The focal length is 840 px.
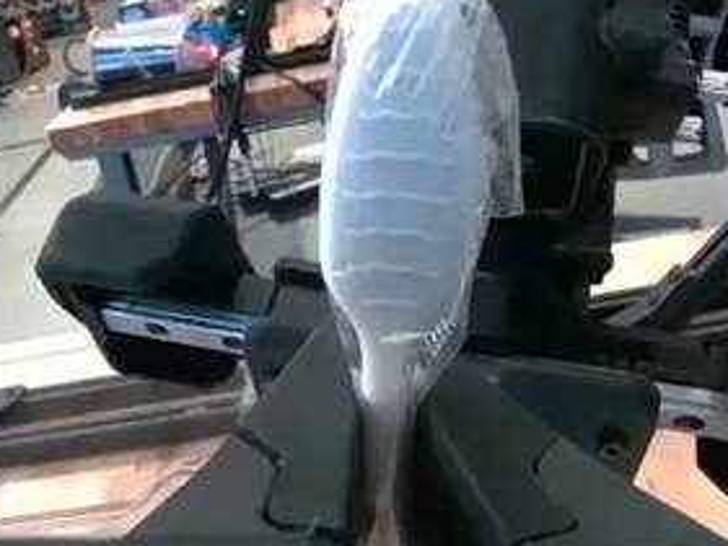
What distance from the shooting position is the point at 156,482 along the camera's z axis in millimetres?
560

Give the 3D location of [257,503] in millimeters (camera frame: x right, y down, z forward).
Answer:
(-8, 17, 63)

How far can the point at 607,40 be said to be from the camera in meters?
0.16

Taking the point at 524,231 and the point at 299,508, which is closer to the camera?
the point at 299,508

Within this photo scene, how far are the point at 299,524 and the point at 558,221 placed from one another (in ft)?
0.42

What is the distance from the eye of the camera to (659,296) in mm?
584

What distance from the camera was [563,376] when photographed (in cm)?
17.6

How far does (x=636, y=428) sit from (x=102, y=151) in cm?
155.9

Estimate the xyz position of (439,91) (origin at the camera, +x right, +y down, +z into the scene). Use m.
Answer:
(0.007, -0.018, 0.085)

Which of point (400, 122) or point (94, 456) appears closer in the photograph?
point (400, 122)

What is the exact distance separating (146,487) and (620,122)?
0.47 m

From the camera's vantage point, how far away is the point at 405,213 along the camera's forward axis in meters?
0.09

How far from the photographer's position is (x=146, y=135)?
158.5 centimetres

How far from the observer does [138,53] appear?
1.74 meters

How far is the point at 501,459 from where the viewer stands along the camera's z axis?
72 mm

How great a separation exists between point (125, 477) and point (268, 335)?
0.42m

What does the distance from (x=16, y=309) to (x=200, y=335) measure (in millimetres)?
3055

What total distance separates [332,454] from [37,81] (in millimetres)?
6354

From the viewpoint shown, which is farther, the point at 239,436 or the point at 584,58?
the point at 584,58

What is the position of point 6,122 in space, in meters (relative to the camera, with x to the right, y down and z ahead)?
(-2.336, -0.981, 5.269)

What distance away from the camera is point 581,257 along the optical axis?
7.31 inches

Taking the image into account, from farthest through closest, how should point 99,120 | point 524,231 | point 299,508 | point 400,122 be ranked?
point 99,120 → point 524,231 → point 400,122 → point 299,508

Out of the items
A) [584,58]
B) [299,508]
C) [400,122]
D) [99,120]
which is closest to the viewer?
[299,508]
